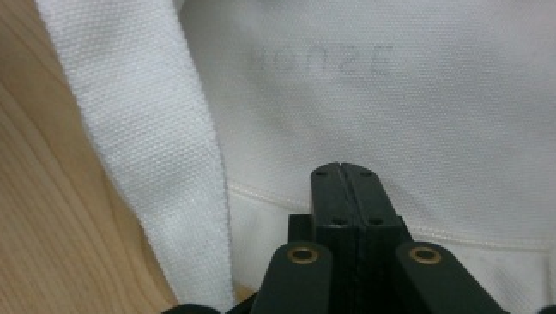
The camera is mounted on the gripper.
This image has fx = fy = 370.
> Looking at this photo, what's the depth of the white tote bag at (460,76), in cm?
10.3 cm
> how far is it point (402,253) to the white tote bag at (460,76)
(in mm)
61 mm
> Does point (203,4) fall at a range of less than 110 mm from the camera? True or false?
False
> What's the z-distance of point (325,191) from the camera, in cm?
9.0 cm
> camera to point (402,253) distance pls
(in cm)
6.8 cm
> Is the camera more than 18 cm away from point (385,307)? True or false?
False
